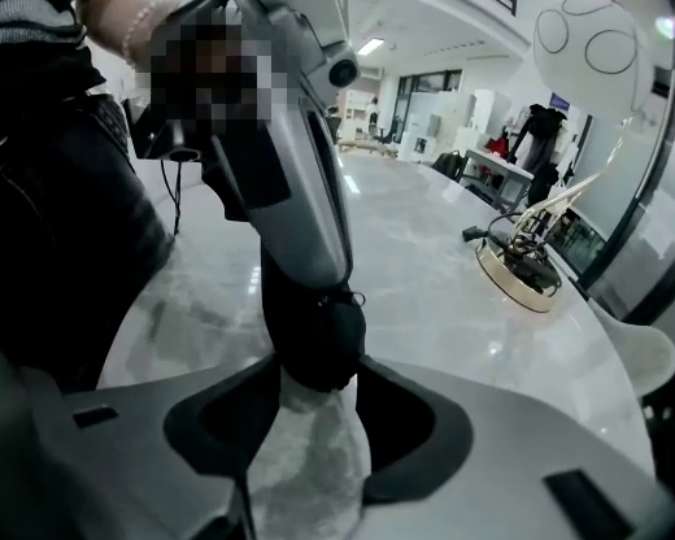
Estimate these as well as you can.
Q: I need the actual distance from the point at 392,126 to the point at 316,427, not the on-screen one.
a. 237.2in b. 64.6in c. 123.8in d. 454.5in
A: a
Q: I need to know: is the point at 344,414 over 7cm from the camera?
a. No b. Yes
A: b
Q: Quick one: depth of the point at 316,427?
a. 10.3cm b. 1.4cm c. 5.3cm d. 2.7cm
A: a
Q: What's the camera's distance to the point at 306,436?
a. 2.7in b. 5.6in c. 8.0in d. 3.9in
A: d
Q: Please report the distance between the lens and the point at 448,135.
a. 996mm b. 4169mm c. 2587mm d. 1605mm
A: c
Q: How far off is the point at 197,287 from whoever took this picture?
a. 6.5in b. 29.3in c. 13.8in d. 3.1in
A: a
